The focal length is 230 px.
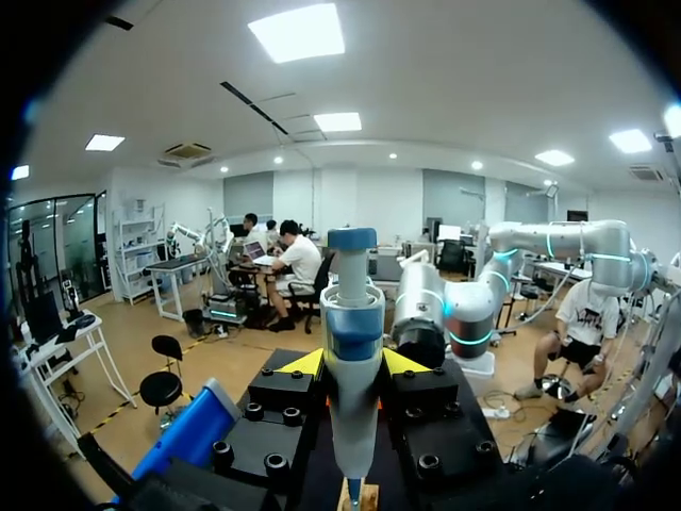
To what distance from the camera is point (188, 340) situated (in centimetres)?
195.8

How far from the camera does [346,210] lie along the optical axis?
16.792ft

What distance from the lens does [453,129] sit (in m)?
2.584

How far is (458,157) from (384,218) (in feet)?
7.388

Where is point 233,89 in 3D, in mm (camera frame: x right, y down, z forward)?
(-1158, -1737, 1494)

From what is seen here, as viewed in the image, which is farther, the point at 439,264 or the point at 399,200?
the point at 399,200

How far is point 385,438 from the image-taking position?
42.2cm

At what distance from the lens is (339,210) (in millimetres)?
5129

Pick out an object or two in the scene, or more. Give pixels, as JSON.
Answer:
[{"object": "pipette", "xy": [351, 320]}]

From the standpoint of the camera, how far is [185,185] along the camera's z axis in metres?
4.111

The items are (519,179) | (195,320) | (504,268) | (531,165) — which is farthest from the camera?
(519,179)

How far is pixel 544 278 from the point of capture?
2.548m

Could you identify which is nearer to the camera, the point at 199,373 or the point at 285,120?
the point at 199,373

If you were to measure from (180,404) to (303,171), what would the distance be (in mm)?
5266

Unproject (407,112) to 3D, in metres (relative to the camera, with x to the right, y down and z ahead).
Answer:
(0.706, -1.927, 2.302)

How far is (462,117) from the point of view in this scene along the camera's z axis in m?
2.167

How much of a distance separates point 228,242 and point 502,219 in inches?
245.10

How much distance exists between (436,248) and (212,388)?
16.328 ft
